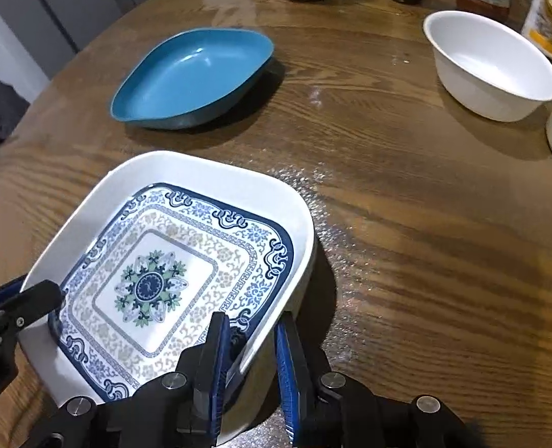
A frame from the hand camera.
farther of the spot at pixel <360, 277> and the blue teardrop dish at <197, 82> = blue teardrop dish at <197, 82>
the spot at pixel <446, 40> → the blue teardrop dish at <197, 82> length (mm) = 221
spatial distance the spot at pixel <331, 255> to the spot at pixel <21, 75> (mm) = 1968
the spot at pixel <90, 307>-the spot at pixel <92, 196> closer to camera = spot at pixel <90, 307>
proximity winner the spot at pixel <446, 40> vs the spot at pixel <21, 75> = spot at pixel <446, 40>
